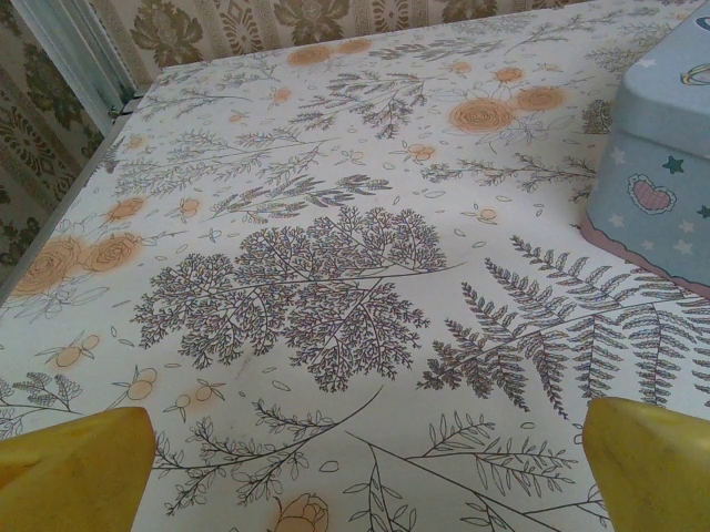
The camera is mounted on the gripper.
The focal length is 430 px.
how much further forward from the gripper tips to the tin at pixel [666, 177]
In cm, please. 8.4 cm from the fingertips.
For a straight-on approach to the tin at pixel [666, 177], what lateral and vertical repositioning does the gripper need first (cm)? About 10.9 cm to the right and 3.3 cm up.
